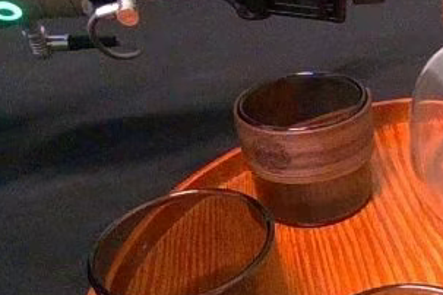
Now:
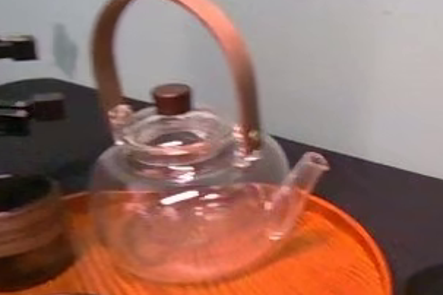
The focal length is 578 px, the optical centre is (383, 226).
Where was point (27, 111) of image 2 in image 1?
out of view
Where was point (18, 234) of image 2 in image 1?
[320, 157]
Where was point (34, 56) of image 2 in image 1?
out of view
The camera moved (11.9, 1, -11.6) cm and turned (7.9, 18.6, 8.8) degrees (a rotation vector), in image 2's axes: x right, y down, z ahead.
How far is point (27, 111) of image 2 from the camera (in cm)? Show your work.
Match in image 1: out of view, so can't triangulate
Depth by eye ~ 38.7 cm
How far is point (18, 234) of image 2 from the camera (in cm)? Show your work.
Match in image 1: (320, 157)
Lens distortion: too large to triangulate
Depth by eye ~ 37.0 cm
